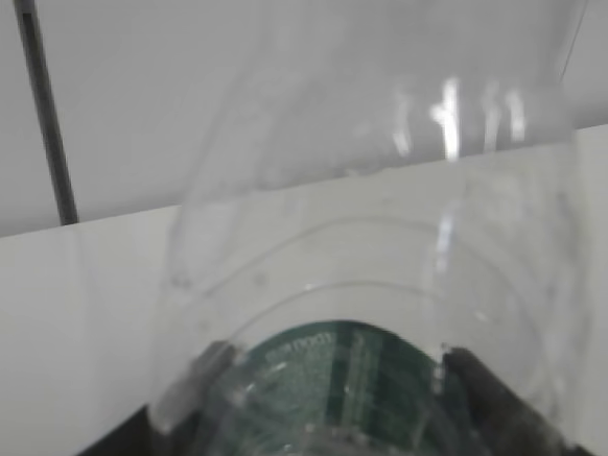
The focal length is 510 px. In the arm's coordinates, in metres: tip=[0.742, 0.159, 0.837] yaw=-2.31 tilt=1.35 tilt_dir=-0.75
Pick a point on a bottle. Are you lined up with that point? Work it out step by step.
Bottle: at (353, 209)
Going straight down, the gripper lands: below the image
Offset right in the image ≈ 0.015 m
Offset up in the image ≈ 0.208 m
Image right, in the arm's axes = (cos(yaw), sin(yaw)) = (cos(-2.31), sin(-2.31)) = (-0.674, -0.739)
Image up, in the arm's axes = (-sin(yaw), cos(yaw)) = (0.739, -0.674)
Move = offset right · image right + offset up · image up = 0.015 · (-0.674, -0.739) + 0.208 · (0.739, -0.674) = (0.144, -0.151) m
Goal = tip + move = (0.742, 0.159) + (0.144, -0.151) = (0.886, 0.008) m
Distance to move = √(0.144² + (-0.151)²) = 0.209 m
Lined up (within 0.02 m)? 0.209 ≥ 0.02, so no
